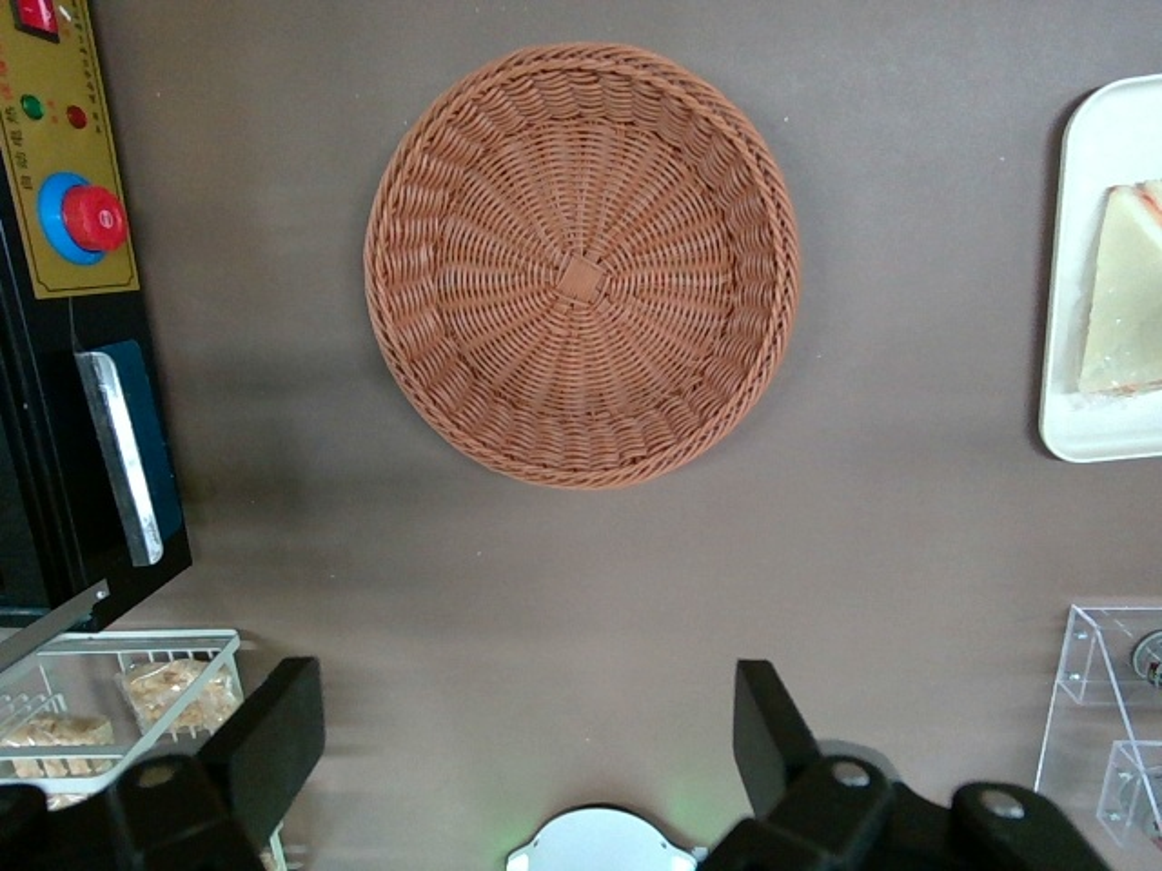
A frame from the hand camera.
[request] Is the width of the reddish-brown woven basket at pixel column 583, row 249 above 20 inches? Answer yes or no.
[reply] No.
